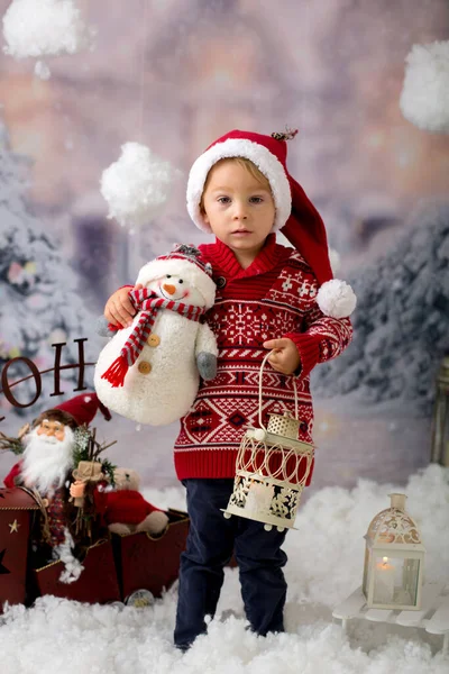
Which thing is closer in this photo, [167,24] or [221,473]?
[221,473]

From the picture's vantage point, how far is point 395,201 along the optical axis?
2.33 meters

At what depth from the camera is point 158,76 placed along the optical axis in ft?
7.37

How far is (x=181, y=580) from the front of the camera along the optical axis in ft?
4.71

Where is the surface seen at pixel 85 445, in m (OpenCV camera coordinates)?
(-0.27, 0.21, 1.57)

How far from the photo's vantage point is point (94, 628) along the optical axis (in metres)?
1.48

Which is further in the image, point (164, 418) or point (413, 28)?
point (413, 28)

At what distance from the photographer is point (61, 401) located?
229 cm

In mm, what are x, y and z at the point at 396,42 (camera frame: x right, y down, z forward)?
(485, -829, 2266)

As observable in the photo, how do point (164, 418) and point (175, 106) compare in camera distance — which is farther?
point (175, 106)

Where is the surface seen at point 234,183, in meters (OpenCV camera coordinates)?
(0.02, -0.26, 1.37)

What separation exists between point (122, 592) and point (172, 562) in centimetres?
13

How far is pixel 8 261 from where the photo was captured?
2.23 m

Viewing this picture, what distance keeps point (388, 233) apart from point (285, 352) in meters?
1.14

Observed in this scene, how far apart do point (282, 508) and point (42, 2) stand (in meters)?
1.56

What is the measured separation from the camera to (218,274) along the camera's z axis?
1.43m

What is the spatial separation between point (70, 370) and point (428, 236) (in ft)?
3.61

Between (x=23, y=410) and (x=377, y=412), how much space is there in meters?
1.03

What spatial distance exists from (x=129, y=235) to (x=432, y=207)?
0.88m

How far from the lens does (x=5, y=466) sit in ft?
7.49

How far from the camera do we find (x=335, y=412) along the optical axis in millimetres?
2371
